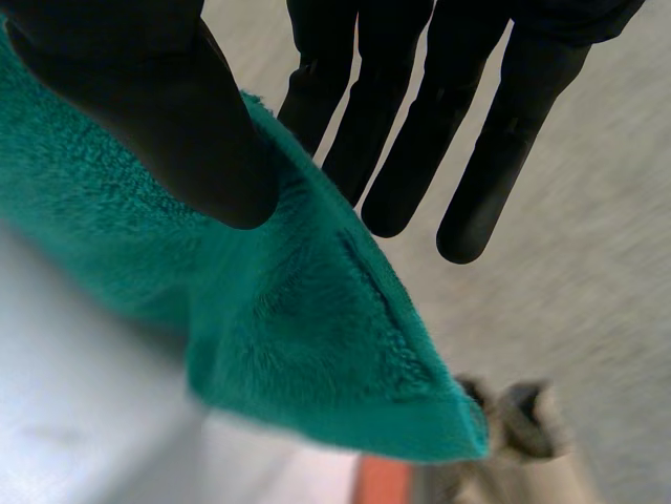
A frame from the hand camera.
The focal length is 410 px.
* **line length the point at x=73, y=401 to the point at x=308, y=450 (centimetres):** 21.1
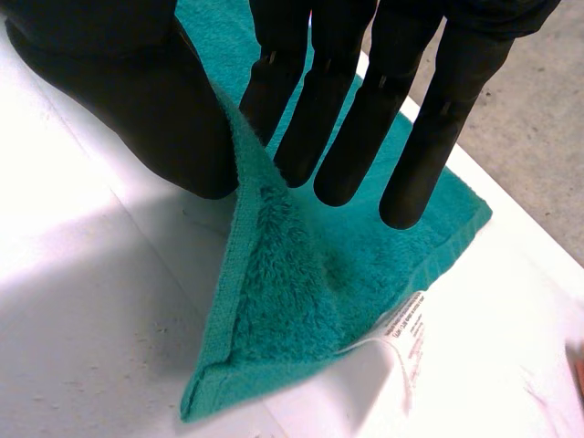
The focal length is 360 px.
* **line length the point at x=115, y=363 to the point at x=162, y=385 (centimetres):** 1.6
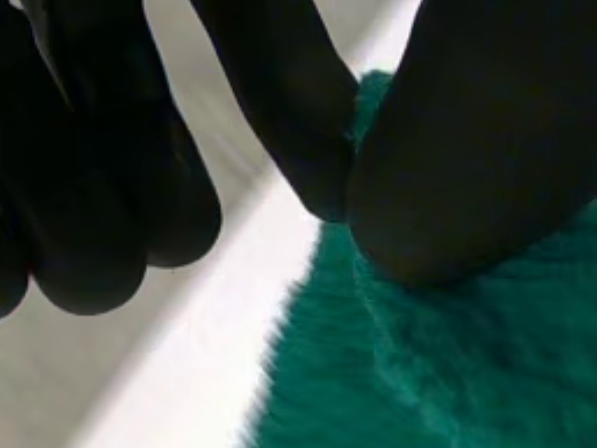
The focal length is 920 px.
* **line length the point at x=226, y=230 to the point at x=24, y=405 (centimetres):** 22.0
